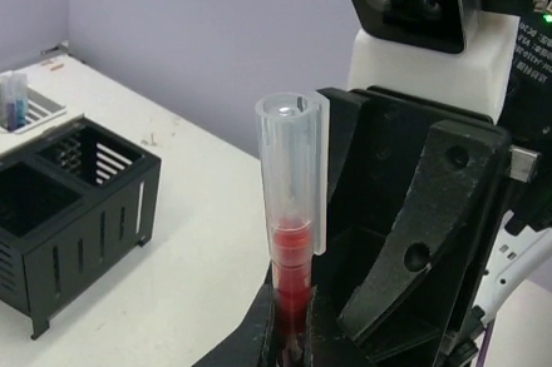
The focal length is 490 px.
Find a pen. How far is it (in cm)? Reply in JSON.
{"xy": [292, 120], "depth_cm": 9.7}
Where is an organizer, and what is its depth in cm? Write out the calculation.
Location: (53, 202)
Edge pixels: (0, 160), (101, 275)
Apparent size = √((101 - 0)² + (275 - 160)²) = 153 px
Physical size ≈ 15.2 cm
Distance = focal length · physical size / apparent size = 490 · 15.2 / 153 = 48.7 cm
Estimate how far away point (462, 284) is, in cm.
18.6
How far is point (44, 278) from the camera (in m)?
0.448
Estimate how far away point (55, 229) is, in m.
0.428
